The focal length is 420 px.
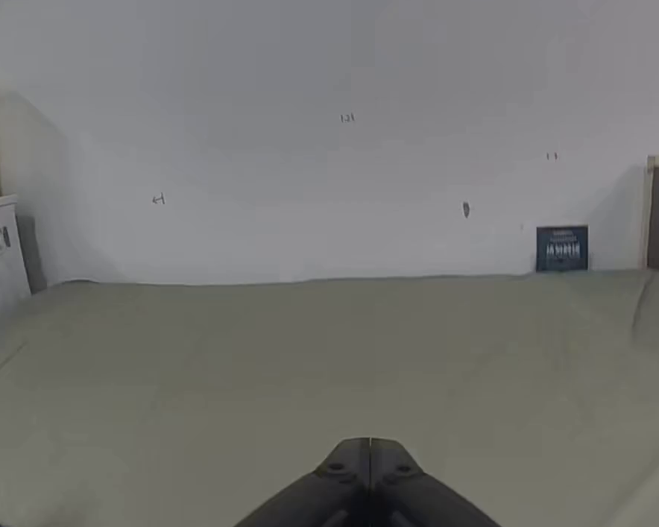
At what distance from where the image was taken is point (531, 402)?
20.72 inches

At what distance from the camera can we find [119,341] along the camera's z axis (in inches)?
33.26

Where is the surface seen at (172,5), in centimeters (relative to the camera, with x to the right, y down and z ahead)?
(-53.0, -82.8, 116.1)

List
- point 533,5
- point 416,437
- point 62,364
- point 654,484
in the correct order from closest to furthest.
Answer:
point 654,484 → point 416,437 → point 62,364 → point 533,5

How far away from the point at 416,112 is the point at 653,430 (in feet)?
3.288

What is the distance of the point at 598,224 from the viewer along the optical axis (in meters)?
1.137

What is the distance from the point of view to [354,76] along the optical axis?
114.7 centimetres

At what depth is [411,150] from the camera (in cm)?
117.6

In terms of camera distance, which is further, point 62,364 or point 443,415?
point 62,364

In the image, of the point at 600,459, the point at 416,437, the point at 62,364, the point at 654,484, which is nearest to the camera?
the point at 654,484

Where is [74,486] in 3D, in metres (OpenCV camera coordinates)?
(-0.322, 0.272, 0.421)

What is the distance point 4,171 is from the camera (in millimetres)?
1408

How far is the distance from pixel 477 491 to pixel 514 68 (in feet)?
3.695

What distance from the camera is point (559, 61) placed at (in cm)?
103.8

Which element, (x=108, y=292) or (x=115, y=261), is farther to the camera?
(x=115, y=261)

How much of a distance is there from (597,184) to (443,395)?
946 mm

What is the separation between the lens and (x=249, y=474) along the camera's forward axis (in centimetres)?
45.5

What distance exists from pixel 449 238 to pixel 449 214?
0.244 ft

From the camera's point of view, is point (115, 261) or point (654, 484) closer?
point (654, 484)

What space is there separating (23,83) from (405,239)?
1582mm

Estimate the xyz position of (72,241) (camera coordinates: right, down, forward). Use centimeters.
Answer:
(-97.2, -8.1, 142.3)

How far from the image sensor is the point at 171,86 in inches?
48.43

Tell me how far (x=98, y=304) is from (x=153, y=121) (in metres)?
0.602
